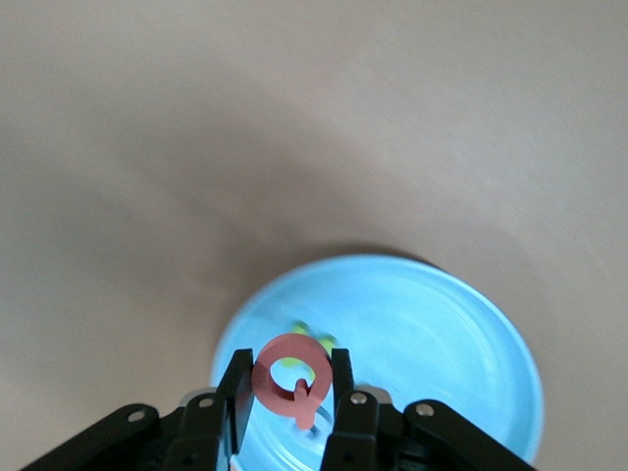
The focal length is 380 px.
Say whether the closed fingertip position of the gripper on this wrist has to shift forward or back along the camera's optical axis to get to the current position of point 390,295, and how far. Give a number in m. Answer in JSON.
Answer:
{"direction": "forward", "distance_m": 0.069}

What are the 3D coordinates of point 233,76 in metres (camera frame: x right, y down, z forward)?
(-0.049, -0.096, 0.224)

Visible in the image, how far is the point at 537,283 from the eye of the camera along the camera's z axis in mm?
225

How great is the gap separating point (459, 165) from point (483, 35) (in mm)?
70

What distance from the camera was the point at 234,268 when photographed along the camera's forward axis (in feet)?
0.811

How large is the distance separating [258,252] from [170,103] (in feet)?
0.350

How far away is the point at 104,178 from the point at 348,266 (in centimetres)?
16.9

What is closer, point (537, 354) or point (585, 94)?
point (585, 94)

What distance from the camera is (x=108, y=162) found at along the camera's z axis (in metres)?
0.244

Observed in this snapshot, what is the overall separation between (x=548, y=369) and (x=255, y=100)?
24.4cm

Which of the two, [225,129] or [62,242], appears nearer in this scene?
[225,129]

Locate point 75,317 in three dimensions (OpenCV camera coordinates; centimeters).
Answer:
(-17.3, 5.7, 26.9)

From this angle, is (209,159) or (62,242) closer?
(209,159)

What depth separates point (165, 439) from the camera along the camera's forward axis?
109 mm

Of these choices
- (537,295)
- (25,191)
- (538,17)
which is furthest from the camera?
(25,191)

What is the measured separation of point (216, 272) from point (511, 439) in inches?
8.39

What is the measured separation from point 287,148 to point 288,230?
50mm

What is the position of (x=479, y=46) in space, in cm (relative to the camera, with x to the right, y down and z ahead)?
(8.9, -10.4, 20.5)

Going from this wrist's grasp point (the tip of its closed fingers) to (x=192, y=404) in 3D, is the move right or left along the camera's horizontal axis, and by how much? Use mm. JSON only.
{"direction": "left", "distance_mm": 27}

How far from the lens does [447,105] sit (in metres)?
0.213

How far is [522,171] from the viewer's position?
0.704 ft

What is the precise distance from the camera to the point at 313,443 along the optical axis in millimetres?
260

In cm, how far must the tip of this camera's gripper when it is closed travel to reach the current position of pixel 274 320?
8.2

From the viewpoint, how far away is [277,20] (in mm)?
216

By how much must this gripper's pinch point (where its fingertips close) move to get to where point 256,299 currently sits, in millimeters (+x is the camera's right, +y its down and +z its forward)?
(-27, -21, 73)

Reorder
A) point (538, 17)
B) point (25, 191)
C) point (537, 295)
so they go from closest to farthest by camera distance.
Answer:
point (538, 17) → point (537, 295) → point (25, 191)

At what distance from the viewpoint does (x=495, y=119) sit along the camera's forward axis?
0.693ft
